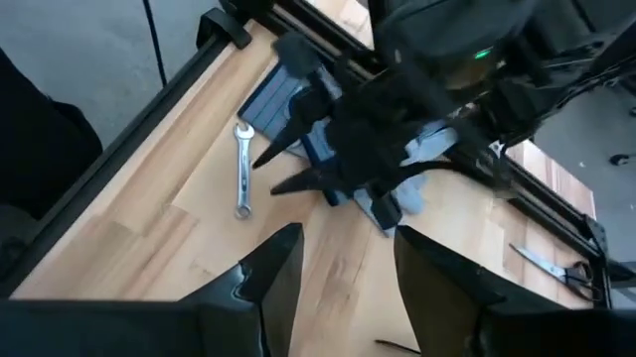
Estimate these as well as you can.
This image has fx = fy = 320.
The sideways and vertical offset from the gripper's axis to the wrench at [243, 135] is 9 cm left and 2 cm down.
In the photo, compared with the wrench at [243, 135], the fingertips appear lower.
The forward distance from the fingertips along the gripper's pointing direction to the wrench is 26 cm.
